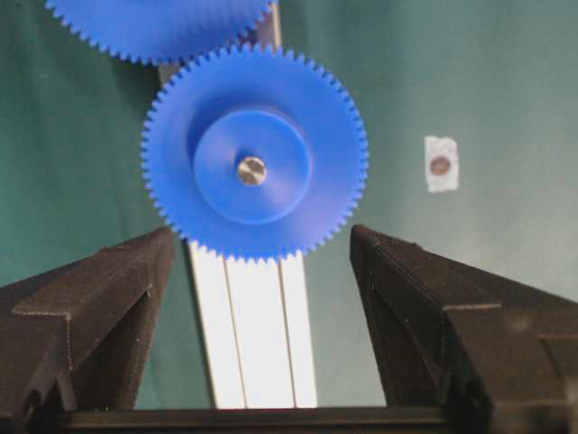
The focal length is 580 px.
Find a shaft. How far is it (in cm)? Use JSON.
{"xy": [251, 171], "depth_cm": 21.1}
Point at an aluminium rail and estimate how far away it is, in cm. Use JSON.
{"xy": [257, 344], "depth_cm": 36.6}
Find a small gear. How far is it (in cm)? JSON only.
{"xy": [255, 152], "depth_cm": 21.2}
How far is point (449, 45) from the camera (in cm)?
31.3
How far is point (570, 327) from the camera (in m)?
0.092
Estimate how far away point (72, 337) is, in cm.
10.4
